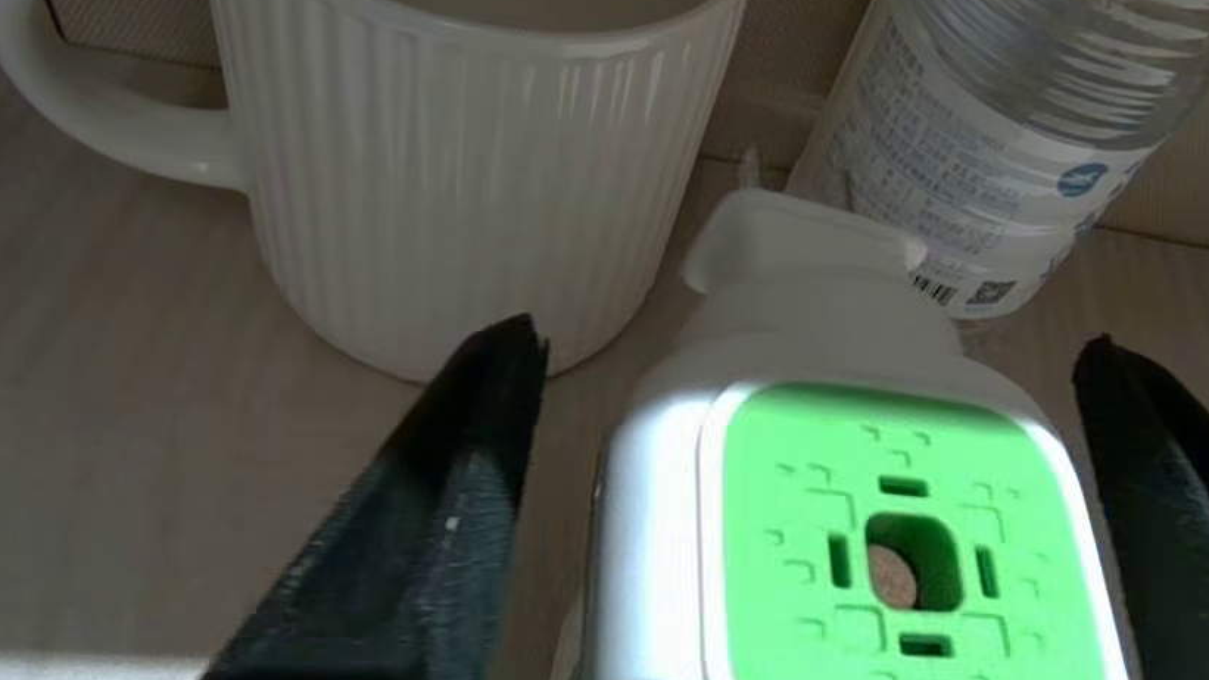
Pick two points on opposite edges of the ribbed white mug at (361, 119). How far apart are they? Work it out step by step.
Actual span ~ 12.8 cm
Opposite edges: (50, 119), (704, 119)
Apparent span = 704 - 50 = 654 px
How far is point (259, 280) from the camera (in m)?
0.213
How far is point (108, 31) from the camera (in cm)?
24.0
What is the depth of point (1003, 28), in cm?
17.3
